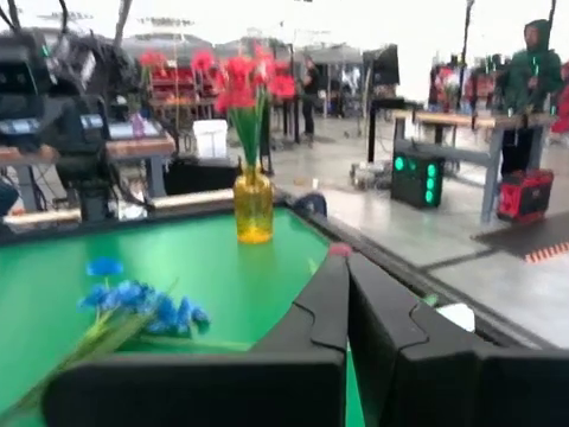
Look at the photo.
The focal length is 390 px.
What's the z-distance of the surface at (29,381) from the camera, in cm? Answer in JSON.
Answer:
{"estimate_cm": 35.2}
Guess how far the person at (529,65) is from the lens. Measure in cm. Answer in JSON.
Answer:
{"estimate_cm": 306.1}
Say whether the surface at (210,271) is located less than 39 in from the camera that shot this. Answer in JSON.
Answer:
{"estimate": true}
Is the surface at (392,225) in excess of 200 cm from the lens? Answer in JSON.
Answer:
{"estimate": true}
